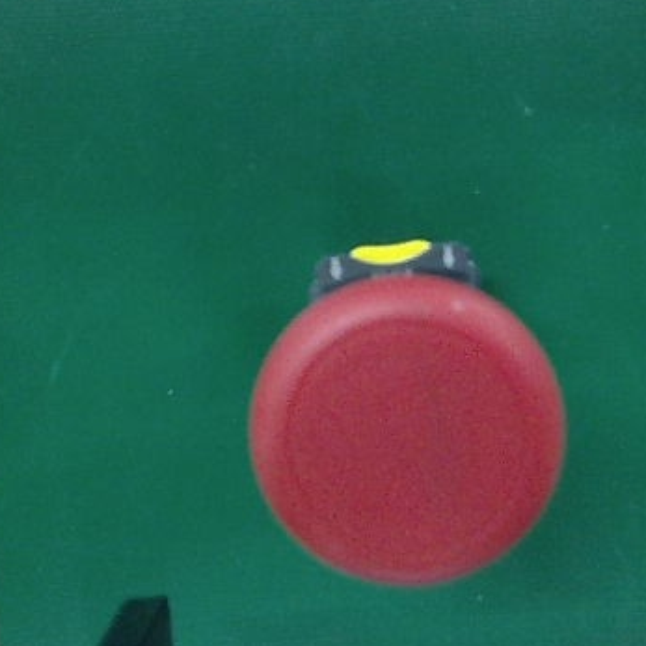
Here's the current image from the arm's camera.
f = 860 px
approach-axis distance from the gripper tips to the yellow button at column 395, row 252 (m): 0.014
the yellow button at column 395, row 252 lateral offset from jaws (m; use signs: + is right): -0.006
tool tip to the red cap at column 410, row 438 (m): 0.040
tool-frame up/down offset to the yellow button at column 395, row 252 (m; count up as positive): 0.066
